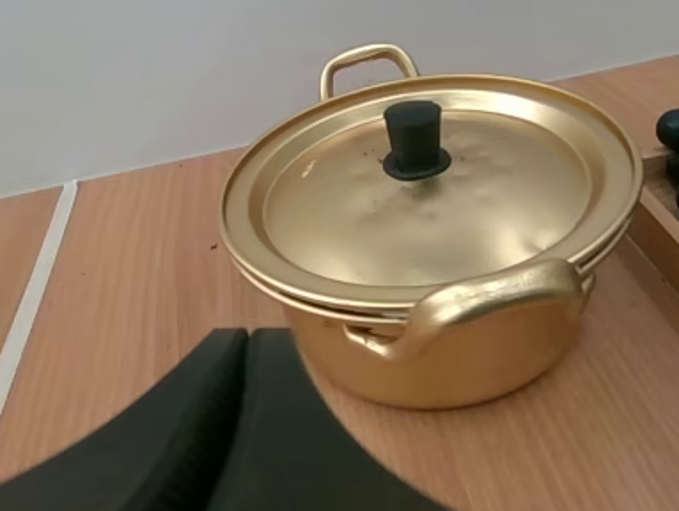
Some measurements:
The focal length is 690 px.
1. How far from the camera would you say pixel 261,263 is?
258 millimetres, roughly.
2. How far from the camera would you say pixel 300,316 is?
260 millimetres, roughly.
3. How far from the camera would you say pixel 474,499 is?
249 millimetres, roughly.
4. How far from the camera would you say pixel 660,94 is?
452 millimetres, roughly.
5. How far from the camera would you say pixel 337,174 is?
293 millimetres, roughly.
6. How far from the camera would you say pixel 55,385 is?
330 millimetres, roughly.
